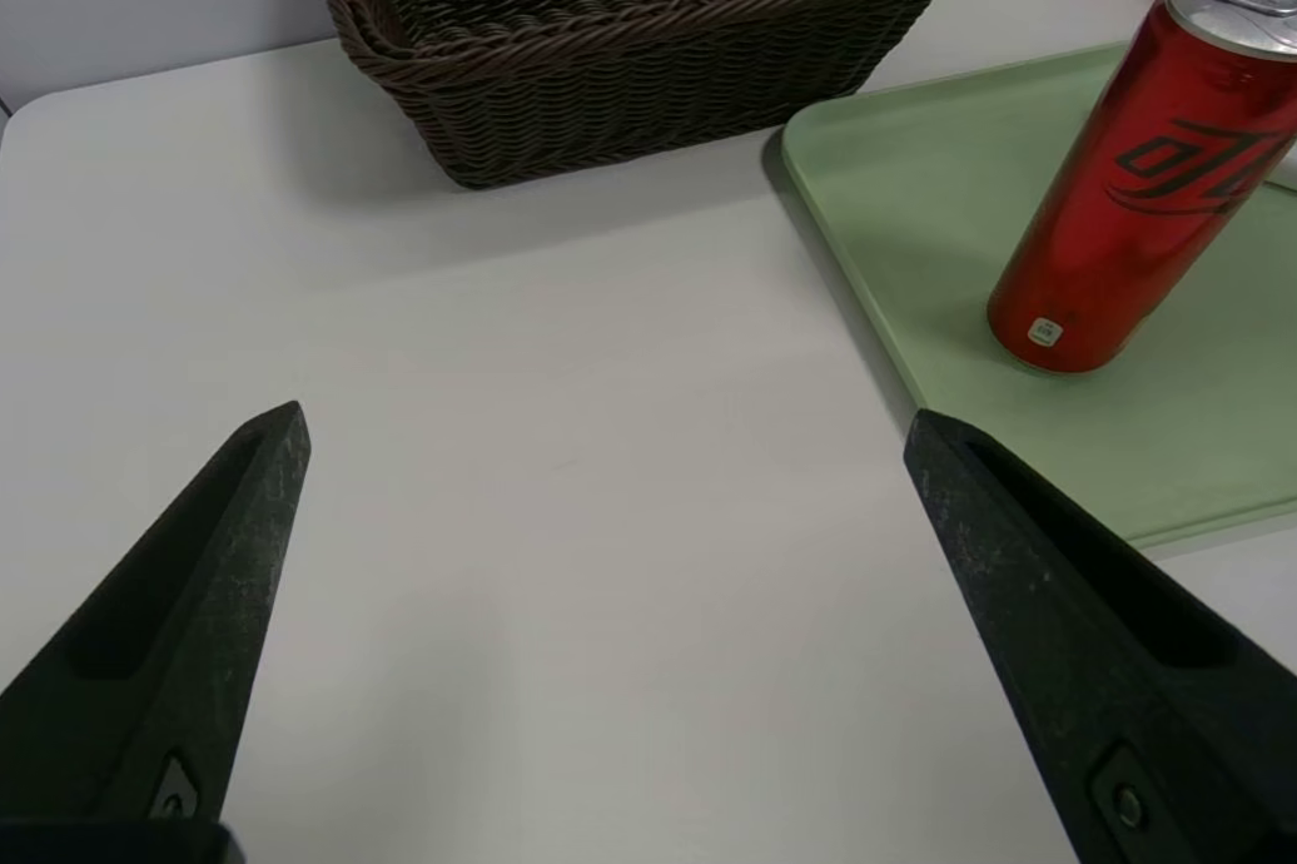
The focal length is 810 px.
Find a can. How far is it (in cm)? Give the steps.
Location: (1136, 200)
Endpoints: (1093, 106), (1230, 219)
Apparent size = √((1230 - 1093)² + (219 - 106)²) = 178 px
True size ≈ 5.8 cm
Depth = focal length · true size / apparent size = 810 · 5.8 / 178 = 26.4 cm
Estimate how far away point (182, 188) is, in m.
0.450
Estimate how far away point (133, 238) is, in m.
0.432
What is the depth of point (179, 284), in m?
0.412
